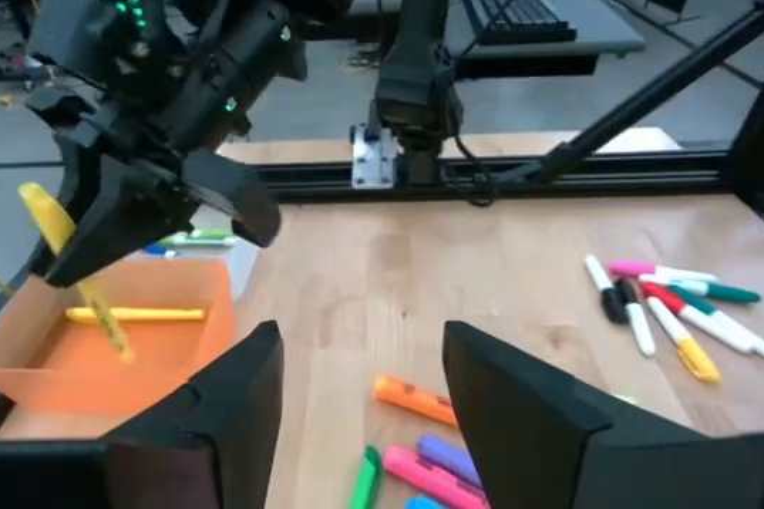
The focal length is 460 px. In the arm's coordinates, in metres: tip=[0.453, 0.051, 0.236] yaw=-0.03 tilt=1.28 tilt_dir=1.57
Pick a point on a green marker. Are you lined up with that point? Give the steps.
Green marker: pixel (372, 465)
Where the gripper would land if lowered straight down: below the image
Offset right in the image ≈ 0.007 m
Offset up in the image ≈ 0.095 m
Image right, in the arm's axes = (cos(yaw), sin(yaw)) = (cos(-0.03), sin(-0.03)) = (1.000, -0.030)
Image up, in the arm's axes = (-sin(yaw), cos(yaw)) = (0.030, 1.000)
Move = offset right · image right + offset up · image up = 0.007 · (1.000, -0.030) + 0.095 · (0.030, 1.000) = (0.010, 0.095) m
Target = tip + move = (0.453, 0.051) + (0.010, 0.095) = (0.463, 0.146) m
Distance to move = √(0.010² + 0.095²) = 0.096 m
Lined up (within 0.02 m)? 0.096 ≥ 0.02, so no
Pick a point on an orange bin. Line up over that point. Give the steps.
Orange bin: pixel (46, 359)
Where the gripper would land if lowered straight down: below the image
Offset right in the image ≈ -0.279 m
Offset up in the image ≈ 0.203 m
Image right, in the arm's axes = (cos(yaw), sin(yaw)) = (cos(-0.03), sin(-0.03)) = (1.000, -0.030)
Image up, in the arm's axes = (-sin(yaw), cos(yaw)) = (0.030, 1.000)
Move = offset right · image right + offset up · image up = -0.279 · (1.000, -0.030) + 0.203 · (0.030, 1.000) = (-0.273, 0.211) m
Target = tip + move = (0.453, 0.051) + (-0.273, 0.211) = (0.180, 0.262) m
Distance to move = √((-0.273)² + 0.211²) = 0.345 m
Lined up to begin with (within 0.02 m)? 0.345 ≥ 0.02, so no
